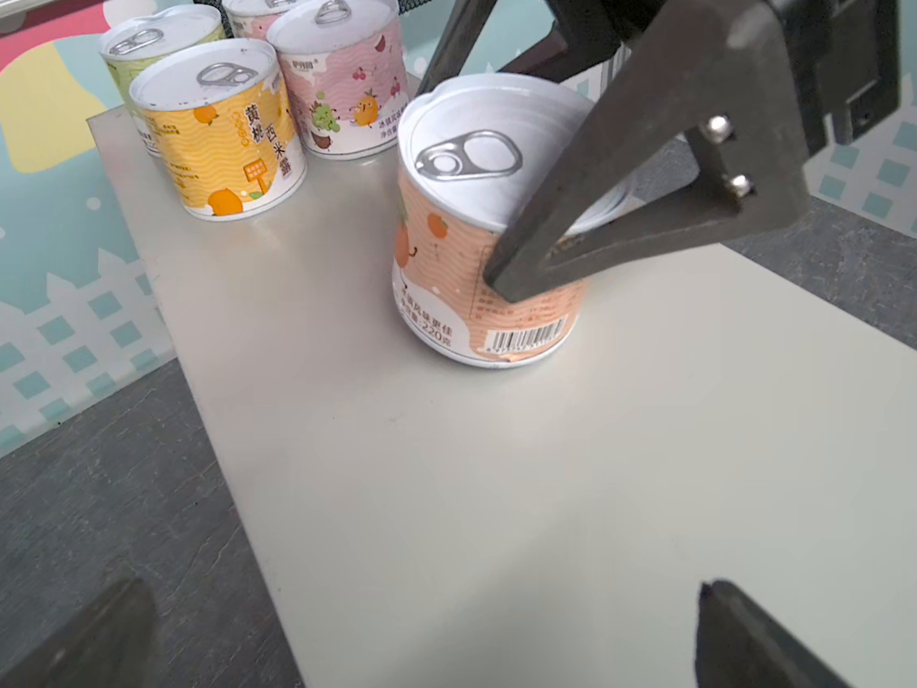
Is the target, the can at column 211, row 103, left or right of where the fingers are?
left
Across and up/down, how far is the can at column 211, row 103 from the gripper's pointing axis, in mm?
left: 94 millimetres, up: 52 millimetres
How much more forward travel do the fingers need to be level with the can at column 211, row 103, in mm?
about 206 millimetres
